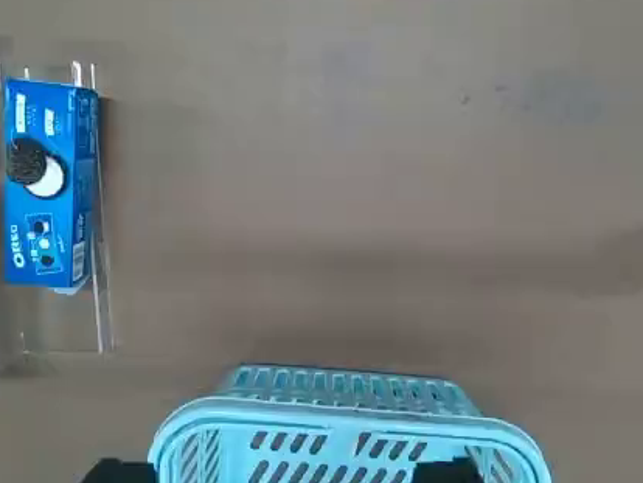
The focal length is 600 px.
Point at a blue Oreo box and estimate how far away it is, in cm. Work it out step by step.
Pixel: (50, 118)
Edge pixels: (49, 286), (52, 84)
Size in pixels = √((52 - 49)² + (286 - 84)²) = 202 px
True size ≈ 17.3 cm
Depth = focal length · true size / size in pixels = 600 · 17.3 / 202 = 51.4 cm
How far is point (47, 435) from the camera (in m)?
0.663
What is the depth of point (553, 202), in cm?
59.5
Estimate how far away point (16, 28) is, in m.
0.562
